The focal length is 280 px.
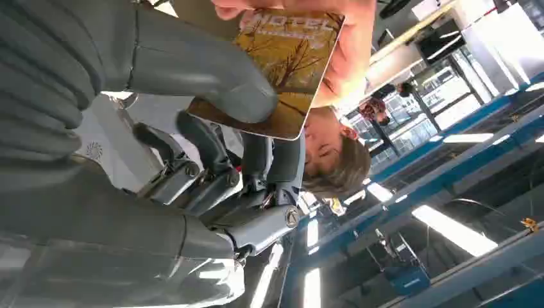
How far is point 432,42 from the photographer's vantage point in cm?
288.4

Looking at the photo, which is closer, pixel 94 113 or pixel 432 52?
pixel 94 113

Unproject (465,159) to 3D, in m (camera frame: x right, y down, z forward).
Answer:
(2.566, 0.045, 3.658)

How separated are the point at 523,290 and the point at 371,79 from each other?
2093 mm

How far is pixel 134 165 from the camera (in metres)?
1.397

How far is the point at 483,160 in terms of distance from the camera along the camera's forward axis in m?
3.642

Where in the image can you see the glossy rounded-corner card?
(283,71)

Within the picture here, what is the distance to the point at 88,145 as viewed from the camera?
1397 millimetres

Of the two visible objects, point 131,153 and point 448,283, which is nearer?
point 131,153

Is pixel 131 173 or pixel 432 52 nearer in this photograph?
pixel 131 173

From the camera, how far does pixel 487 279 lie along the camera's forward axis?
6.714 feet

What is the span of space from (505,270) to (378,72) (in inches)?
79.35

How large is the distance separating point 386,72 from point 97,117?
8.607ft

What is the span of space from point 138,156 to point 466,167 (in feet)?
13.050

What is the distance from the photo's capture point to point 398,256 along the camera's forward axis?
2005 millimetres

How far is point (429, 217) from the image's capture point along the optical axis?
2.982 m

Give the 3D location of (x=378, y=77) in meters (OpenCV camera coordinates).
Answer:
(1.103, -0.822, 2.885)

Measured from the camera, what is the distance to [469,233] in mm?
2378
